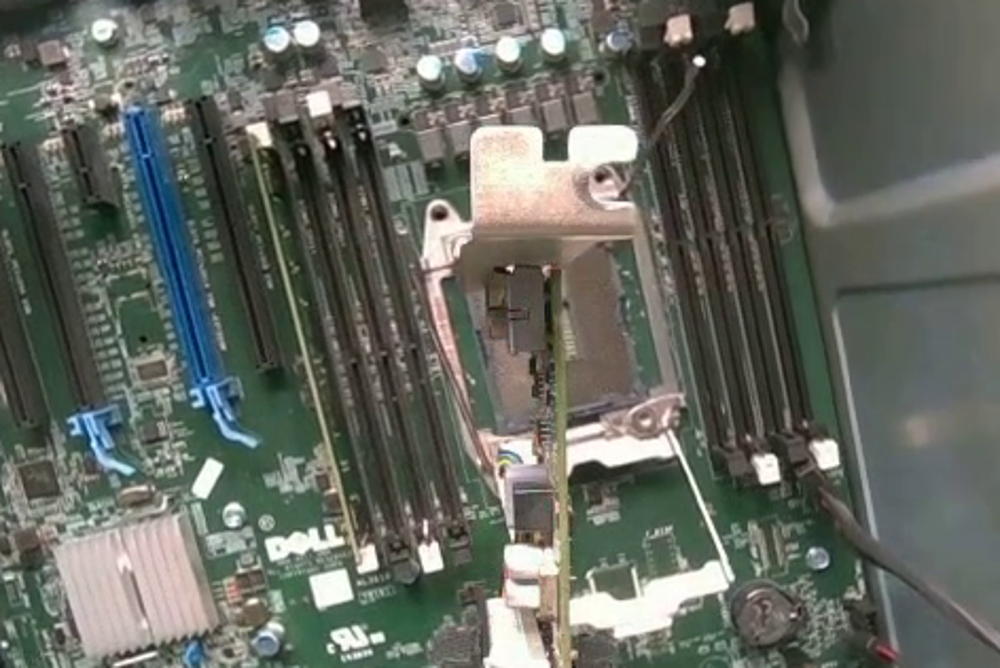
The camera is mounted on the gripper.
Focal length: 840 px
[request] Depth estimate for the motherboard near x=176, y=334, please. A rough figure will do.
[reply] About 28 cm
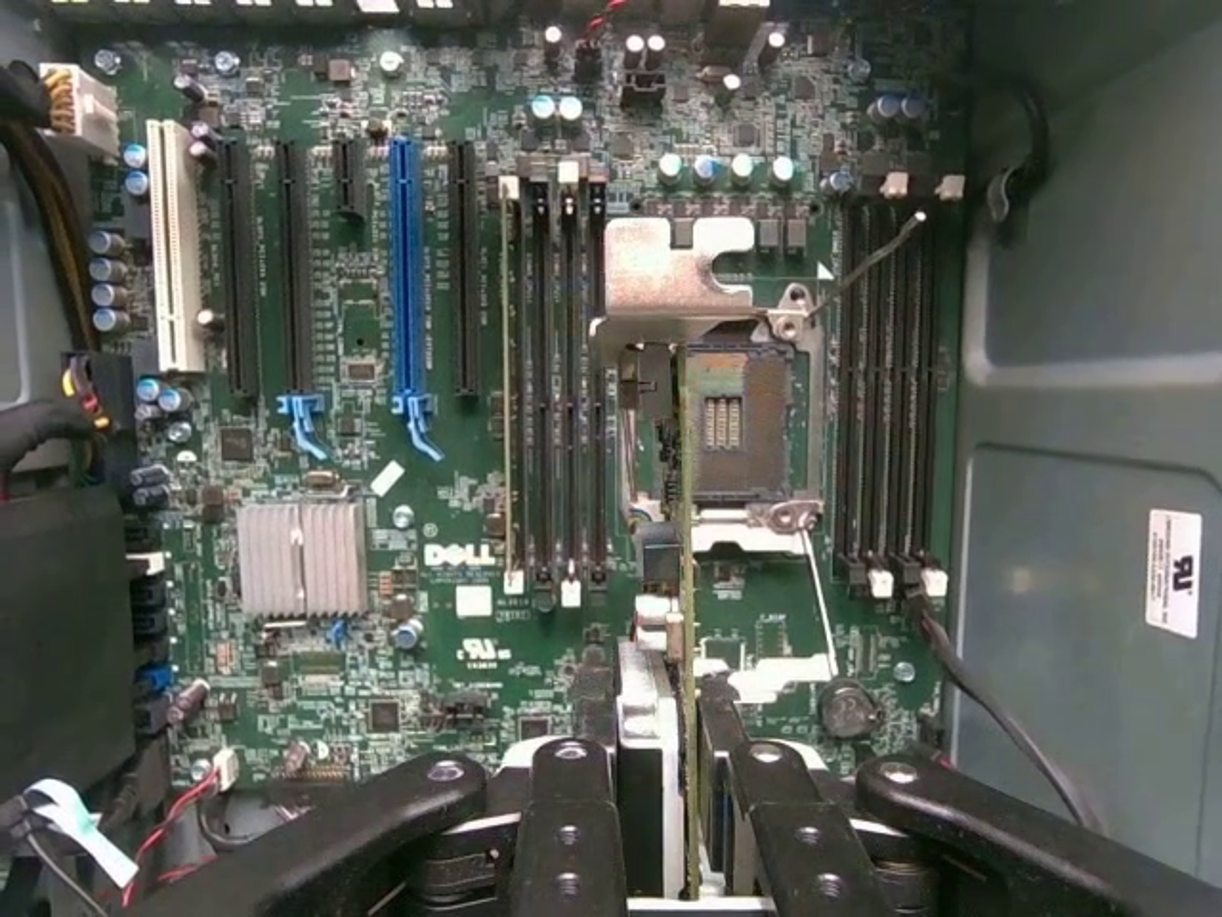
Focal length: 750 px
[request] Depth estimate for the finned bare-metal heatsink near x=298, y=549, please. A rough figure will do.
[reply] About 28 cm
